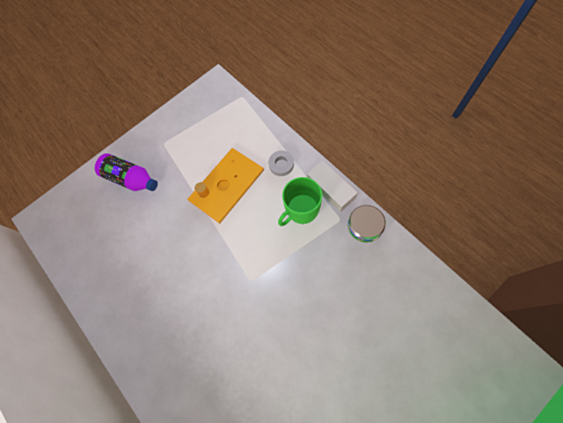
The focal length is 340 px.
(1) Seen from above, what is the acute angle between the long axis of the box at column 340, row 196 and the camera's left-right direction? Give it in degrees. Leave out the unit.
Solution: 49
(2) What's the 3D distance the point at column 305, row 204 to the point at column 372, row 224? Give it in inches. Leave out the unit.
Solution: 6.7
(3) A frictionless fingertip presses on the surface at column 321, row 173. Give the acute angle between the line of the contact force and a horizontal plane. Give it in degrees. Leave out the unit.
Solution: 90
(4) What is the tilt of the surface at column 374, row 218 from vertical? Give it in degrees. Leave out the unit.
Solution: 90
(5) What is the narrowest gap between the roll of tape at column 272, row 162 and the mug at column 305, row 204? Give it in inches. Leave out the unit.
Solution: 2.4
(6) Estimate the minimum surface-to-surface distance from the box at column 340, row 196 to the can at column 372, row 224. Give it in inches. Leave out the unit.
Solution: 0.9
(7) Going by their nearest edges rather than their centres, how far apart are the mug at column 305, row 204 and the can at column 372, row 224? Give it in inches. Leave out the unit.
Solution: 2.8
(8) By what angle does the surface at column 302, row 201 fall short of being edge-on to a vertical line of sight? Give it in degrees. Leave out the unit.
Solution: 90
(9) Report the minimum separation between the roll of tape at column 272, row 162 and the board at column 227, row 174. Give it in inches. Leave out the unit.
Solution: 0.6
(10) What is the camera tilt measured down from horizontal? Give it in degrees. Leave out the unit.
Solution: 69
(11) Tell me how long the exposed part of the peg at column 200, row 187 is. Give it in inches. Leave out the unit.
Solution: 1.3
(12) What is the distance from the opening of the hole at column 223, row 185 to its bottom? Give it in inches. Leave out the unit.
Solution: 0.3
